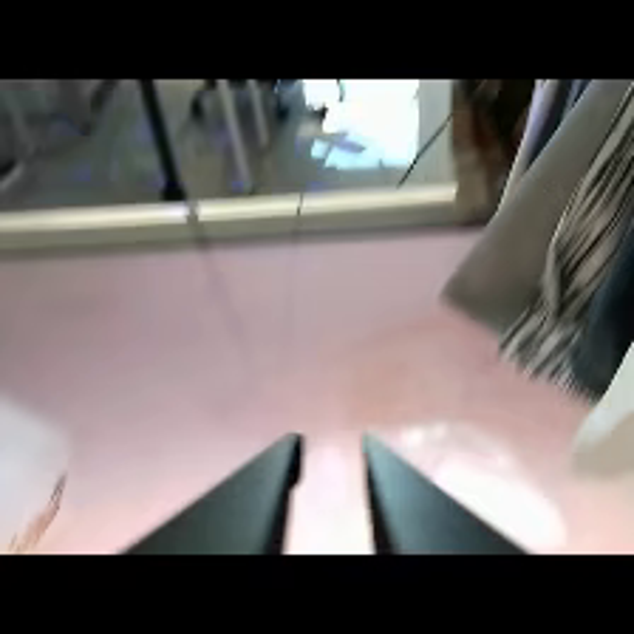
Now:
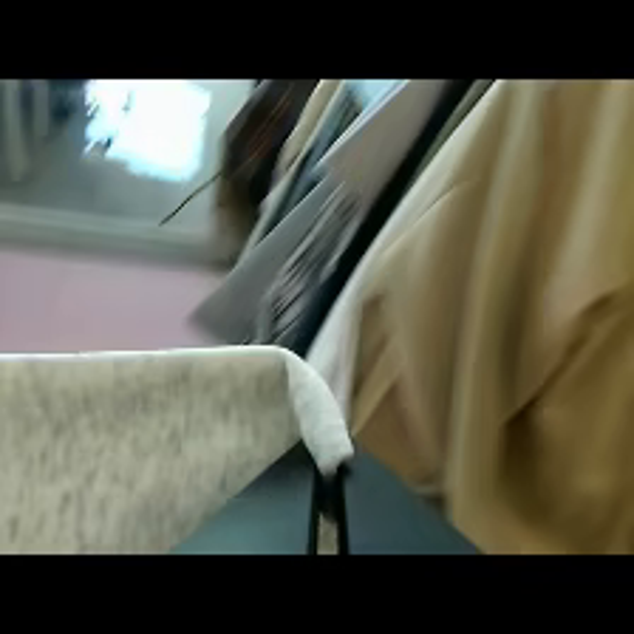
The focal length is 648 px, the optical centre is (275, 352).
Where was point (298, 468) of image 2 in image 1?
on the gripper
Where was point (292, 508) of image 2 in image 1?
on the gripper
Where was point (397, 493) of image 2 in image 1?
on the gripper
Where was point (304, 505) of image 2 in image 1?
on the gripper
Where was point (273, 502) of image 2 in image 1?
on the gripper
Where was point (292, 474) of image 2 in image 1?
on the gripper
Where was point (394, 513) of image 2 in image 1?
on the gripper
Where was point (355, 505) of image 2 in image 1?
on the gripper
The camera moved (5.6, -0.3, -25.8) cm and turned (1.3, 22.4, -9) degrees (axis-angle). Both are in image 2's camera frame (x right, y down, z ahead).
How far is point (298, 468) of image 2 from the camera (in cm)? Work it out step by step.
Same point in image 1: it moves with the camera, so can't triangulate
Depth ≈ 13.9 cm
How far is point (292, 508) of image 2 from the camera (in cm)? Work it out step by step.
Same point in image 1: it moves with the camera, so can't triangulate
Depth ≈ 12.0 cm
